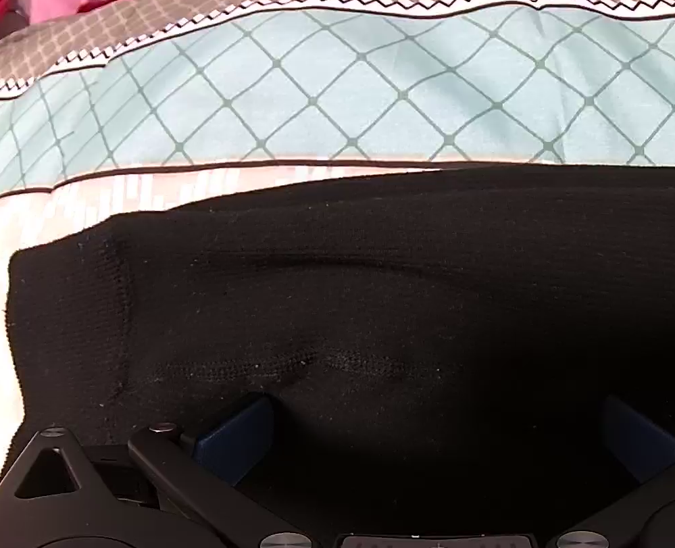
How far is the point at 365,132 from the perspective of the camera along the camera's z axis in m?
0.187

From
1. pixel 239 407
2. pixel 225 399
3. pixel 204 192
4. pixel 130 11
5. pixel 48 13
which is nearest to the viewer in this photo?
pixel 239 407

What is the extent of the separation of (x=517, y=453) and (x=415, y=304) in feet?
0.172

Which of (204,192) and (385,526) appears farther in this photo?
(204,192)

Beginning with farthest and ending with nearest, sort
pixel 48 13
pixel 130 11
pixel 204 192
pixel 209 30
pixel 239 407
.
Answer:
1. pixel 48 13
2. pixel 130 11
3. pixel 209 30
4. pixel 204 192
5. pixel 239 407

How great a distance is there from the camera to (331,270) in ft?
0.511

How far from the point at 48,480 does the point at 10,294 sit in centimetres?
12.9

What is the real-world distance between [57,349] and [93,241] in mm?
45

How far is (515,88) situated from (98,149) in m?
0.189

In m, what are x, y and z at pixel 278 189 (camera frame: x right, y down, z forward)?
(-0.021, -0.029, 0.174)

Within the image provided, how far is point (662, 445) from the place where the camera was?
8.6 cm

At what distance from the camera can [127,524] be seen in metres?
0.066

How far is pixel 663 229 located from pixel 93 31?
0.337 metres

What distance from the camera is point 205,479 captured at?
84 millimetres

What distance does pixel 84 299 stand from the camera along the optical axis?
0.175 metres

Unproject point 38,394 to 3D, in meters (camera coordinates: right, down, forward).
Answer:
(-0.125, 0.048, 0.177)

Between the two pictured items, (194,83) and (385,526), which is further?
(194,83)

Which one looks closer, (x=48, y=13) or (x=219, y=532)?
(x=219, y=532)

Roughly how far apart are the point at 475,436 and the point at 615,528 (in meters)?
0.075

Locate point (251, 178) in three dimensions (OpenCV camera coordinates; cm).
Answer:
(-3.4, -3.6, 19.2)

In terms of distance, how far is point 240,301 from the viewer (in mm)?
161

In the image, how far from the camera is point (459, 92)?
0.184 m

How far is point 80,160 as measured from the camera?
221 millimetres
